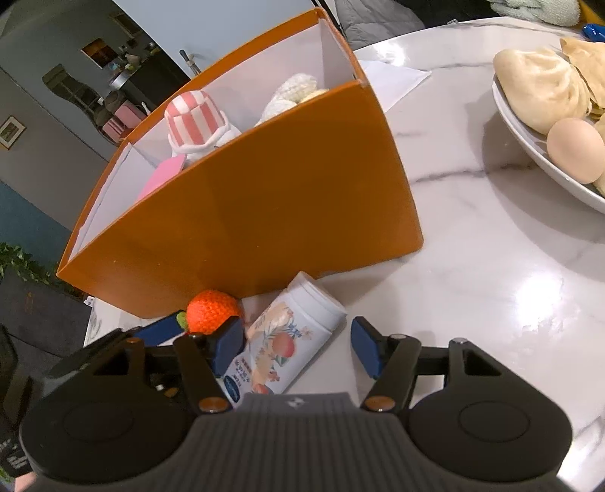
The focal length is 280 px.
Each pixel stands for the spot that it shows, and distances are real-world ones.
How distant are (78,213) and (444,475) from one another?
247.4 cm

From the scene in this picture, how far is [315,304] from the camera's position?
15.4cm

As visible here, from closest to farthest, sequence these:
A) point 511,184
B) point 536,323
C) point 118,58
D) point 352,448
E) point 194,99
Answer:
point 352,448 < point 536,323 < point 511,184 < point 194,99 < point 118,58

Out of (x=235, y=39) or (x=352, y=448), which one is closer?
(x=352, y=448)

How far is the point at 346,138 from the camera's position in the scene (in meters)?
0.10

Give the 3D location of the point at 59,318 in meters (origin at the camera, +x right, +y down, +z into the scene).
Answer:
(-1.404, 0.370, 1.186)

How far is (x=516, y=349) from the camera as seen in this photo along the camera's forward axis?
10.9 cm

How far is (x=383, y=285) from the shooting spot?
169 mm

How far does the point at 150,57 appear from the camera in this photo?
7.541 ft

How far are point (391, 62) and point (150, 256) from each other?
1.152ft

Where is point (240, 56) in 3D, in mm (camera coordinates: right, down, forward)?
(-60, -205, 235)

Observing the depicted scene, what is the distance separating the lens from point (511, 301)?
0.12m

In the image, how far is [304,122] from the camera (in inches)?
3.62

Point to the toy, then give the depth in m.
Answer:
(212, 310), 0.183 m

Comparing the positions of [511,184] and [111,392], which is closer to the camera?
[111,392]

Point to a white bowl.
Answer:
(543,160)

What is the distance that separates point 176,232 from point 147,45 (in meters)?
3.88

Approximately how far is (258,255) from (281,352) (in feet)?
0.19

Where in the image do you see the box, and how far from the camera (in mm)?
(284, 189), 120 mm

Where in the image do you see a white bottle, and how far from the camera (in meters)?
(291, 333), 0.155 meters

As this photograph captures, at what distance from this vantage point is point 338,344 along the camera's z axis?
0.17 m
